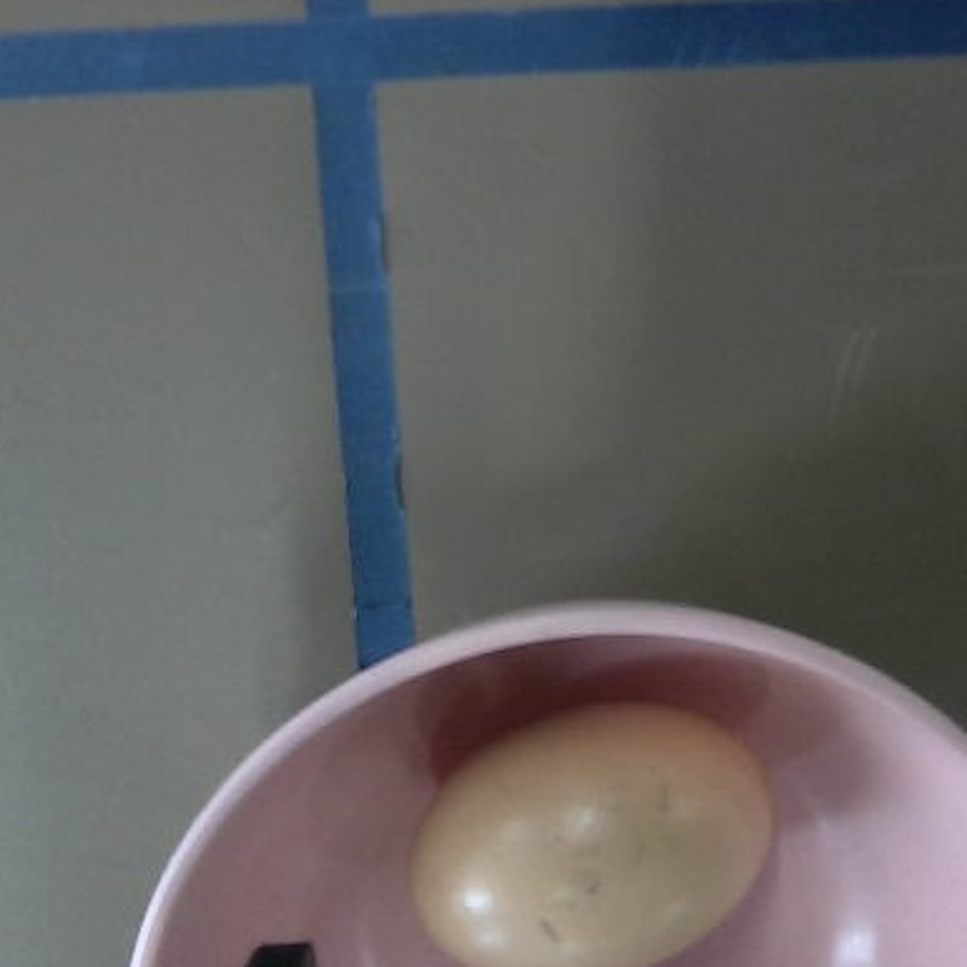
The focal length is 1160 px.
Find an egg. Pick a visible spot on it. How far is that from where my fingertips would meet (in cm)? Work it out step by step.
Where the fingertips would meet: at (661, 966), depth ~ 16.0 cm
Egg: at (601, 835), depth ~ 18.0 cm
Forward = object depth - fingertip depth = 18.0 - 16.0 = 2.0 cm
Right of the fingertips ~ -0.8 cm
Down from the fingertips ~ -1.3 cm
Straight-line distance = sqrt(forward**2 + right**2 + down**2) = sqrt(2.0**2 + (-0.8)**2 + (-1.3)**2) = 2.5 cm
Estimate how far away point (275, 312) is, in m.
0.195
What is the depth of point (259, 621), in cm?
20.4
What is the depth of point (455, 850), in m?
0.183
